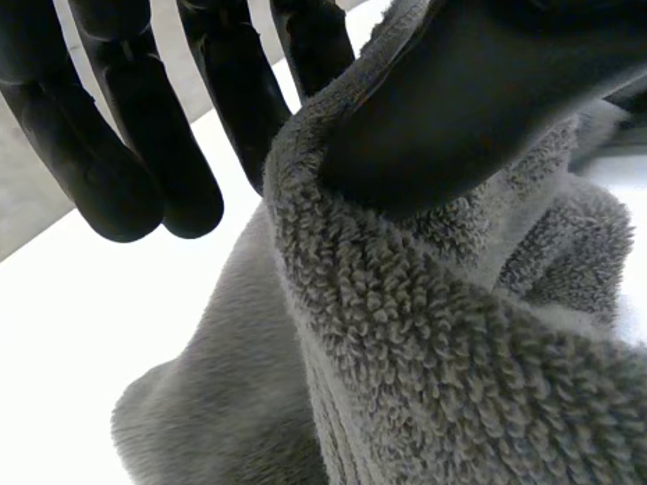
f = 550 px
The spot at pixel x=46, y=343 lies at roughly 408 mm from the camera.
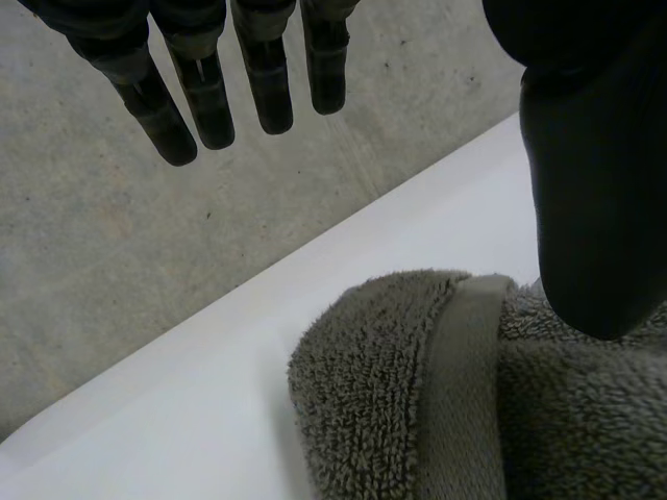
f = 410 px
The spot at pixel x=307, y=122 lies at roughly 536 mm from the camera.
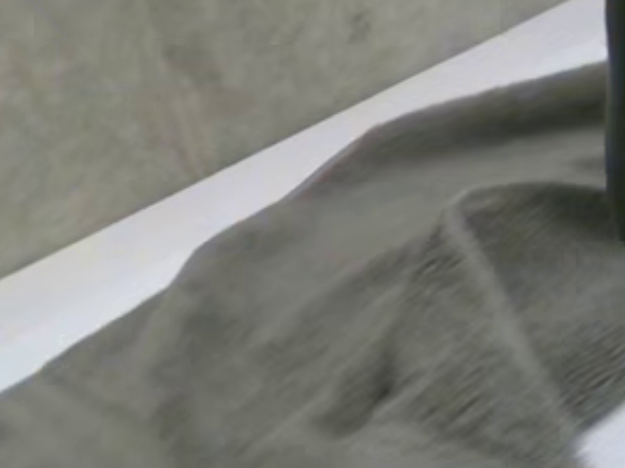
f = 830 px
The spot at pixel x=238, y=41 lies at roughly 747 mm from the camera.
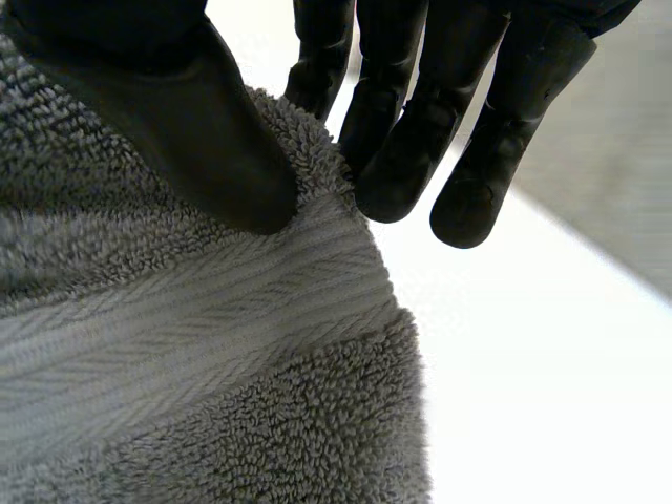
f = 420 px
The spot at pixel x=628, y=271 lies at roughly 596 mm from the camera.
